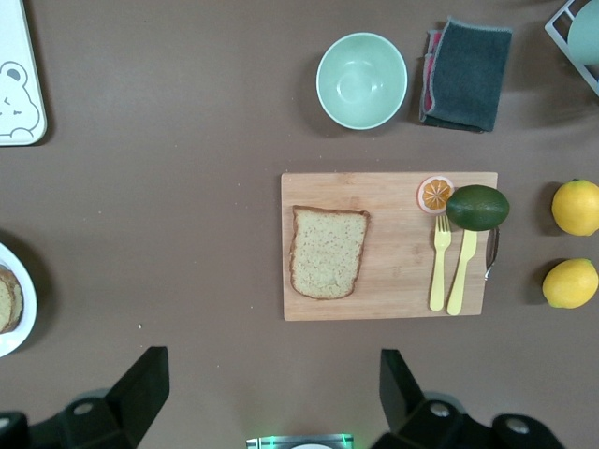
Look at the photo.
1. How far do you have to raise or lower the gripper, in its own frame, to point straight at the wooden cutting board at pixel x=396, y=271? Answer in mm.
down: 61 mm
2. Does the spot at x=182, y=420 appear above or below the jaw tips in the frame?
below
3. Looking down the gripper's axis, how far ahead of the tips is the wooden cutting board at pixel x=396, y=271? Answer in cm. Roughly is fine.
about 41 cm
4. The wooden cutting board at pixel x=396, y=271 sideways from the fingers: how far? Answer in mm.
right: 165 mm
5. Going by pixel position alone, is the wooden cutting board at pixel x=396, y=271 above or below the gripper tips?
above
